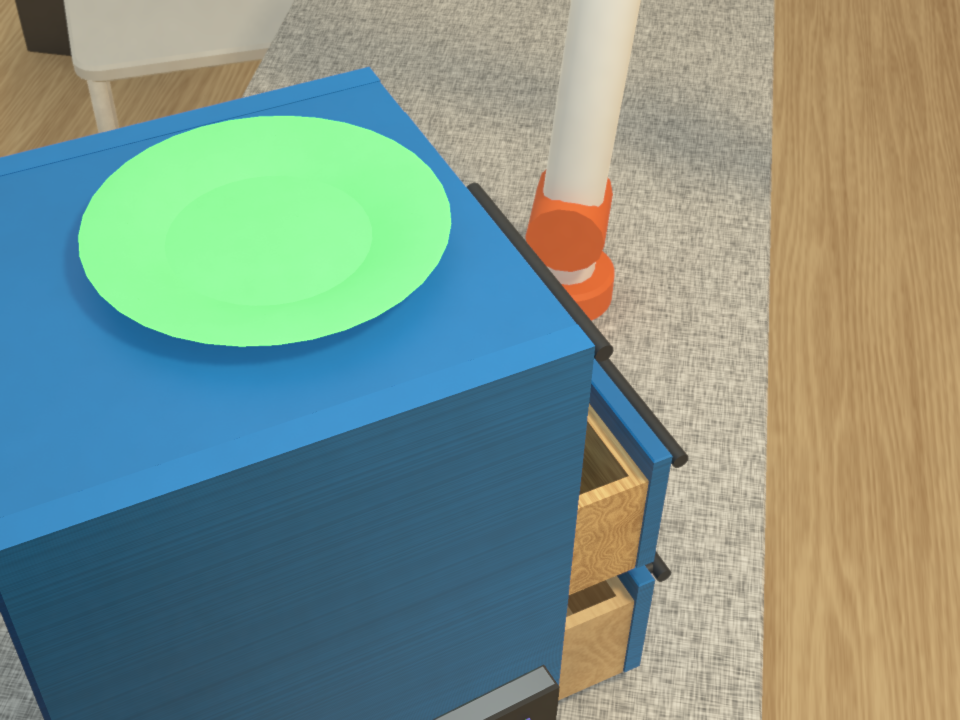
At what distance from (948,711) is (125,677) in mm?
1481

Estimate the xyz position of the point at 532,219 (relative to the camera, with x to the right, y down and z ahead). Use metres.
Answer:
(0.043, -0.115, 1.075)

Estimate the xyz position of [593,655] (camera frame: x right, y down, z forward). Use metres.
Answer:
(0.072, 0.188, 0.841)

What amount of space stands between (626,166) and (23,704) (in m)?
0.76

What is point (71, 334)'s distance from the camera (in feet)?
1.95

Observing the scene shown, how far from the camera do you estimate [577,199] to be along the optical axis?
3.486 feet

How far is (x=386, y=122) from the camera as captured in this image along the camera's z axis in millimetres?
718

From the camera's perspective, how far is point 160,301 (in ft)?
1.95

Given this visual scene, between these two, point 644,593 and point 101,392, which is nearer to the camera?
point 101,392

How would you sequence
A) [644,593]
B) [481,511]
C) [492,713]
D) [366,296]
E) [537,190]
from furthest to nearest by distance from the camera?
[537,190] > [644,593] > [481,511] > [366,296] > [492,713]

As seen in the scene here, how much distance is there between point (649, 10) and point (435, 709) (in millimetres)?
1020

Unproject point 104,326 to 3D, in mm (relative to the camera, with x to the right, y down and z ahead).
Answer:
(-170, -15, 598)

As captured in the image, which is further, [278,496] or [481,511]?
[481,511]

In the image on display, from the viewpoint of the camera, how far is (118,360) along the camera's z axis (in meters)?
0.58

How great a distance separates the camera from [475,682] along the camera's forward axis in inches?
29.12

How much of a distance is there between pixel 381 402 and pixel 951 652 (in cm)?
153.0

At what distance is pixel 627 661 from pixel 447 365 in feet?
1.18

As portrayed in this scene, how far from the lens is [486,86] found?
1.41 meters

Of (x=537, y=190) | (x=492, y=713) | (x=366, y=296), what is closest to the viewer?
(x=492, y=713)

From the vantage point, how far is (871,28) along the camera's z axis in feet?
10.16

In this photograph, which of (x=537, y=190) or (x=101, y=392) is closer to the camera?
(x=101, y=392)

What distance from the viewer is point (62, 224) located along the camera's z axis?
25.59 inches

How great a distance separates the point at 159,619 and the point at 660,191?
0.82 meters
